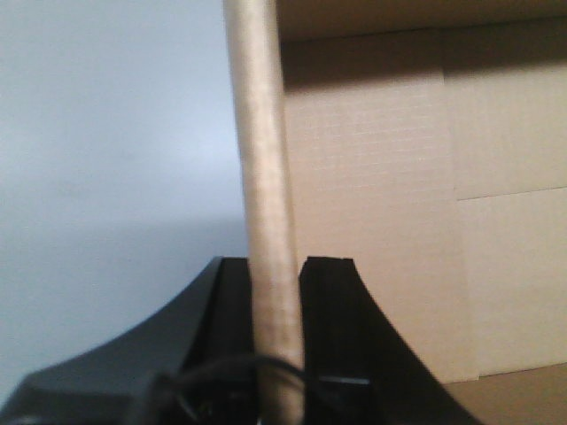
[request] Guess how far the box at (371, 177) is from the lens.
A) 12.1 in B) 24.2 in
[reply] A
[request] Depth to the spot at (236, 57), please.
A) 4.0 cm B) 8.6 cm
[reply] B
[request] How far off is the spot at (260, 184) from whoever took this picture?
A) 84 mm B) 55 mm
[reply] A
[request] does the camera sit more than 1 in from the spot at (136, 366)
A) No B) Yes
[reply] B
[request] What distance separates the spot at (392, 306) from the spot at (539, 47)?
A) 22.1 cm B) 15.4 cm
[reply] A
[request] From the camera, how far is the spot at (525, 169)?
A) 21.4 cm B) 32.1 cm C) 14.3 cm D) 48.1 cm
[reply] B
